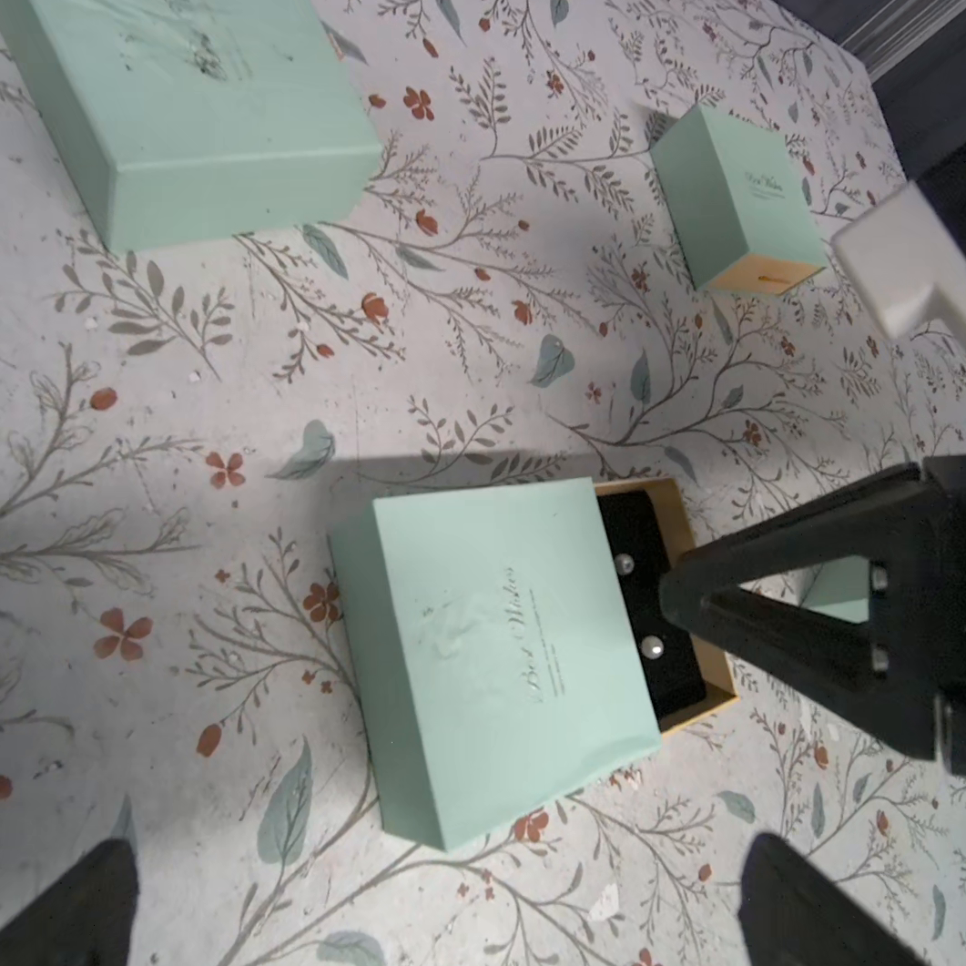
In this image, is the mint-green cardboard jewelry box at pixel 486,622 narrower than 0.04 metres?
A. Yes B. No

B.

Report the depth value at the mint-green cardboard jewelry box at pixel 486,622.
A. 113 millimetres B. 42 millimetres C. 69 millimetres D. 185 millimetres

D.

